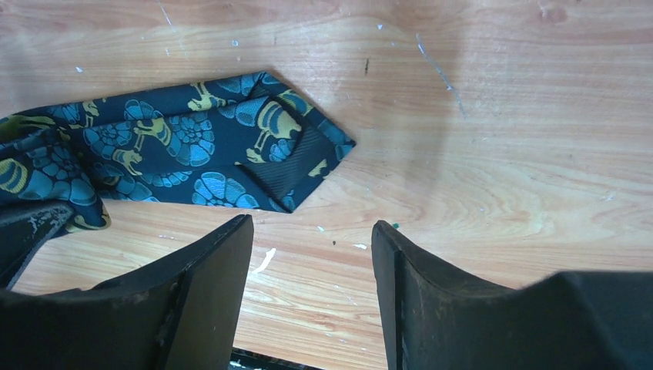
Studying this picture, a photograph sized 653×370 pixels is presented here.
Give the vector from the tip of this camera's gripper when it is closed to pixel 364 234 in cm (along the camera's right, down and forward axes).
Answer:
(3.0, 1.2, 4.5)

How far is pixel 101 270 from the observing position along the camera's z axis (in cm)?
28.8

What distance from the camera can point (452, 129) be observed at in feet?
0.497

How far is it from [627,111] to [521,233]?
6.9cm

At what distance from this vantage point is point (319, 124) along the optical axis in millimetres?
164

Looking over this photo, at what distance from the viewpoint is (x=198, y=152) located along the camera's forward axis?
0.182 m

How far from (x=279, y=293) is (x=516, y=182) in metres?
0.169

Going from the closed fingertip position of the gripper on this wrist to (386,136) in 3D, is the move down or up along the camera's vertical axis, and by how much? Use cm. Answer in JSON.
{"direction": "up", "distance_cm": 4.1}

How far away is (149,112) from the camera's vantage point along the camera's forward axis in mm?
184

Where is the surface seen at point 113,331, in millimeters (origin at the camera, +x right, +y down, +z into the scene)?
(-34, 24, 53)

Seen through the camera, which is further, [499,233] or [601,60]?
[499,233]

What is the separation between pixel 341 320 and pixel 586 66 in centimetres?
20.1

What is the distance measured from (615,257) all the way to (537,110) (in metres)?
0.089

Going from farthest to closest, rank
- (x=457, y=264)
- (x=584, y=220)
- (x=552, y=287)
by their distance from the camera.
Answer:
(x=457, y=264) > (x=584, y=220) > (x=552, y=287)

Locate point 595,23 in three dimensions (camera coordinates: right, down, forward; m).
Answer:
(0.100, -0.058, 0.120)

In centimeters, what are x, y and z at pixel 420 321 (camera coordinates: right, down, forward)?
(2.1, 3.1, 7.3)

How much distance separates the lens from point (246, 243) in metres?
0.138

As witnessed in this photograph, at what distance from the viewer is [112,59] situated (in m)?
0.181

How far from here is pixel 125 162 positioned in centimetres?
20.1

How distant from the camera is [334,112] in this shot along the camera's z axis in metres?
0.163

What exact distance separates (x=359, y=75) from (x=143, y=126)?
4.91 inches

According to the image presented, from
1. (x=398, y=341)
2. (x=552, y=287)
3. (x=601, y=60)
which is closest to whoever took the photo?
(x=552, y=287)

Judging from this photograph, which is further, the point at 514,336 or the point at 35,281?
the point at 35,281

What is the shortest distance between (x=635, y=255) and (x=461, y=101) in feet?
0.376

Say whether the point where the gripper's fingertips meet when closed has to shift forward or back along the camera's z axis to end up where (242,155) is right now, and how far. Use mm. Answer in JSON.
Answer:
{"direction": "forward", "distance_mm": 27}

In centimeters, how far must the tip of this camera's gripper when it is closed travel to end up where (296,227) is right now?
5.7

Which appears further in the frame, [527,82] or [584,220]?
[584,220]
